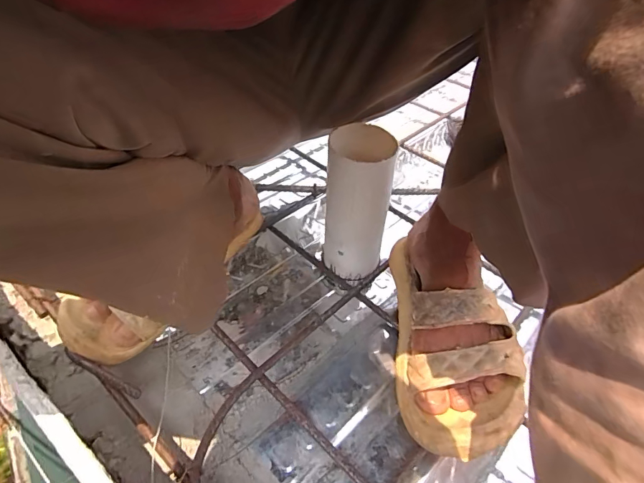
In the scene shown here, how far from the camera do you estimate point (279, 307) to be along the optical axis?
20.21 inches

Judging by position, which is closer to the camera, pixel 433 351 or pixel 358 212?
pixel 433 351

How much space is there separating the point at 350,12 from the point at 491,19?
159mm

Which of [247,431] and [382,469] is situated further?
[247,431]

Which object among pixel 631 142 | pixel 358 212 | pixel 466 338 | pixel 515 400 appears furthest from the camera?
pixel 358 212

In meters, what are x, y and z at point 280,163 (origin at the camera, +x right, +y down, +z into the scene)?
(-0.072, -0.137, 0.698)

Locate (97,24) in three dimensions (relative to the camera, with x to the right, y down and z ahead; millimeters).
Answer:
(-90, -87, 159)

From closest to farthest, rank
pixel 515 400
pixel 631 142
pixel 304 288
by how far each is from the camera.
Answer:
pixel 631 142 → pixel 515 400 → pixel 304 288

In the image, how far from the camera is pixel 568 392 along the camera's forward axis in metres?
0.146

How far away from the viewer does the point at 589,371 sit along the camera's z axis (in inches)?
5.33

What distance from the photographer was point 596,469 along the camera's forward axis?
0.131 metres

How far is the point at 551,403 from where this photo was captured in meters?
0.158

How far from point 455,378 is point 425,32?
26.3cm

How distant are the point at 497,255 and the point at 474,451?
15.4 centimetres

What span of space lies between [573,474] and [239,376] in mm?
359

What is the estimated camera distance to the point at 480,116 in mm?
286

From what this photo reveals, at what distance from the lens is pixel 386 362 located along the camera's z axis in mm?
413

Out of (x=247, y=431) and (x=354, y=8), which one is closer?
(x=354, y=8)

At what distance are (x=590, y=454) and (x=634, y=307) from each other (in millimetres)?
59

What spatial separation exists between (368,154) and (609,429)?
1.059 ft

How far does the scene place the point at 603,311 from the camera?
0.406 feet

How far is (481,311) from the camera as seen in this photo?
359 millimetres

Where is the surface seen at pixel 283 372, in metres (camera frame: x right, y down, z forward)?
(-0.043, 0.148, 0.451)
